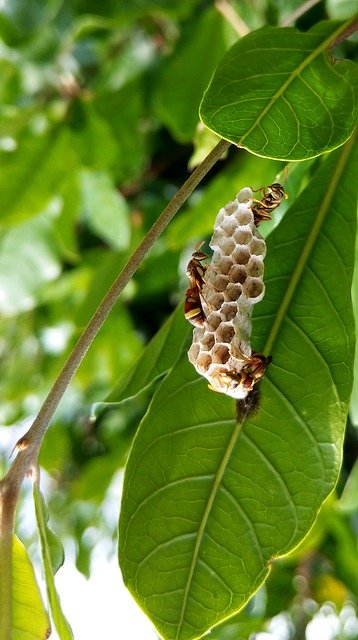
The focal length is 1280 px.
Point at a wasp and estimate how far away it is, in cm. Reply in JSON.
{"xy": [195, 287], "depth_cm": 24.7}
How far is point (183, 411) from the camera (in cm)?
27.0
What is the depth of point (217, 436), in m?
0.267
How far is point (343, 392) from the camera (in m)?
0.264
